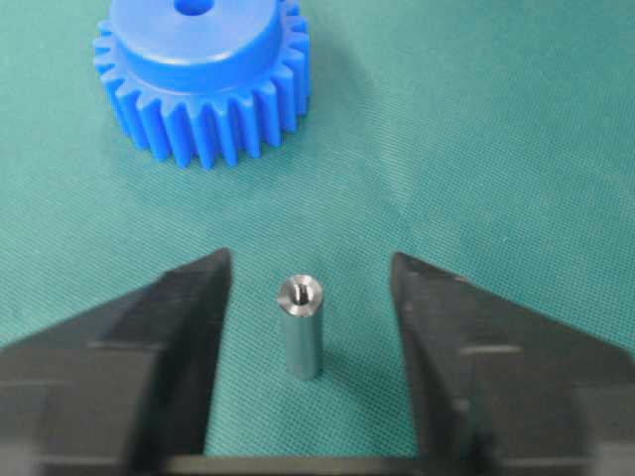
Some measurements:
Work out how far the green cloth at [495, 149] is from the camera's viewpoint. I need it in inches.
The depth is 9.7 inches.

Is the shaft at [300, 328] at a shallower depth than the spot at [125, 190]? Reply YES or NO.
YES

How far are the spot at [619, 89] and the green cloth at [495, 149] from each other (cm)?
Estimated: 6.3 centimetres.

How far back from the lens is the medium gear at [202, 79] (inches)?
It's about 8.5 inches away.

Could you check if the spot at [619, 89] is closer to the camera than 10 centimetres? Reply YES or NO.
NO

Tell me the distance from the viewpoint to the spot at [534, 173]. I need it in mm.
240 millimetres.

